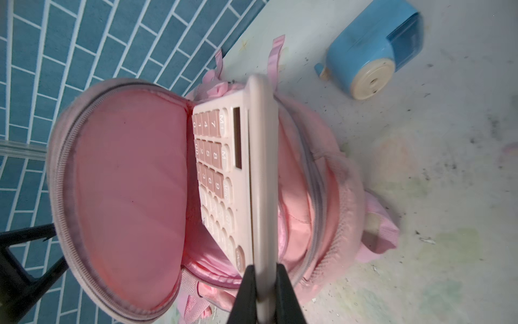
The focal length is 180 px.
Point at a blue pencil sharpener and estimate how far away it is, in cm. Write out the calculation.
Location: (372, 56)
Edges: (349, 24), (396, 71)
Size in pixels = √((396 - 349)² + (71 - 24)²) = 66 px
Real size ≈ 7.4 cm
Distance = focal length · real size / size in pixels = 180 · 7.4 / 66 = 20.2 cm
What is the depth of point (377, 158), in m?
0.225
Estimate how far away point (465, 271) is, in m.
0.167
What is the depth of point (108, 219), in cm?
15.9
